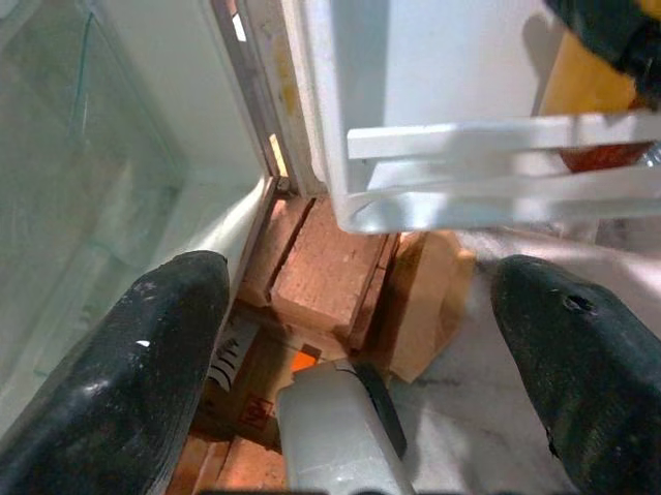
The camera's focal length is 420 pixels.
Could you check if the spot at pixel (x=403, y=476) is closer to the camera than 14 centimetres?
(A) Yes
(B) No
B
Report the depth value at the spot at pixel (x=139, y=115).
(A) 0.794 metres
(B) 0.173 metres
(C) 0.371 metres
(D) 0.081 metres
C
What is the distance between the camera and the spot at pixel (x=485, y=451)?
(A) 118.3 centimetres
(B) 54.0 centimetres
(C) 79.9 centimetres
B
